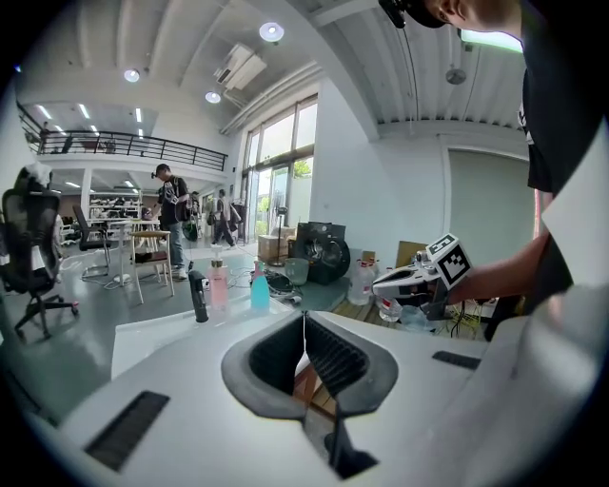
* **shallower of the surface at 303,291 and the surface at 390,214:** the surface at 303,291
* **shallower of the surface at 385,253 and the surface at 247,136:** the surface at 385,253
* **direct distance the surface at 390,214–the surface at 247,136:** 6.26 m
* **the surface at 371,216 depth (from camera):** 2.34 m
* **distance the surface at 375,179 to the surface at 303,291:** 2.18 m
* **the surface at 375,179 camera range:** 2.25 m
